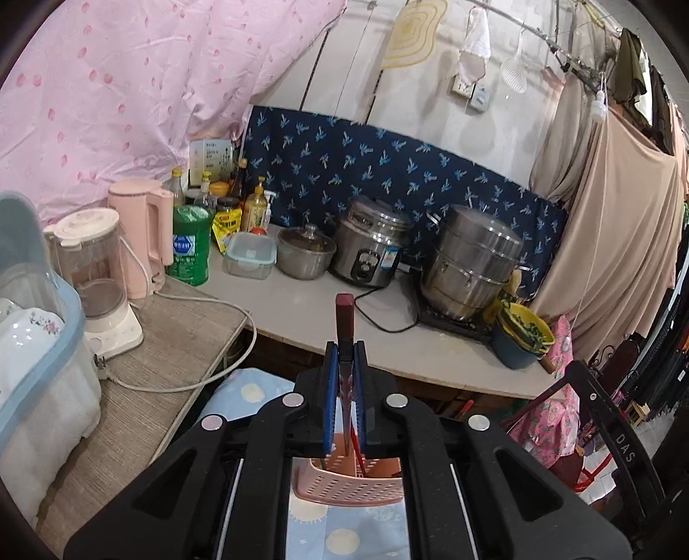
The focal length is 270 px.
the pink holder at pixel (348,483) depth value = 10.2 inches
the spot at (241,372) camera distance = 19.7 inches
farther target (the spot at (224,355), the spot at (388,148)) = The spot at (388,148)
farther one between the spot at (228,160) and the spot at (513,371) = The spot at (228,160)
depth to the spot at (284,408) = 2.9 inches
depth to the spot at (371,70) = 33.7 inches
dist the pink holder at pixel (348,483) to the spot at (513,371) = 27.8 inches
